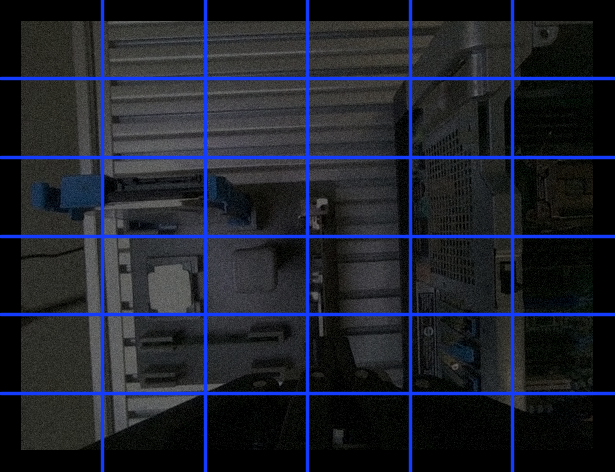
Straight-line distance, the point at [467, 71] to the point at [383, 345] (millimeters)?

approx. 273 millimetres

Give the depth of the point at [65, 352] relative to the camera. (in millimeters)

approx. 1186 millimetres

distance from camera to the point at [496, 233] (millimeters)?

approx. 209 millimetres

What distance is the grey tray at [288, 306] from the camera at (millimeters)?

approx. 374 millimetres

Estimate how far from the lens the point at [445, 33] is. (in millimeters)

approx. 232 millimetres

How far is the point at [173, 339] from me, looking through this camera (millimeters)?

approx. 352 millimetres

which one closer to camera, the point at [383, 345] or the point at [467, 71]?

the point at [467, 71]

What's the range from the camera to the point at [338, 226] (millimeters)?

approx. 380 millimetres

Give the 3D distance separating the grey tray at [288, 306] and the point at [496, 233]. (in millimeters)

approx. 223 millimetres

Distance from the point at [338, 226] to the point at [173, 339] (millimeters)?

approx. 203 millimetres

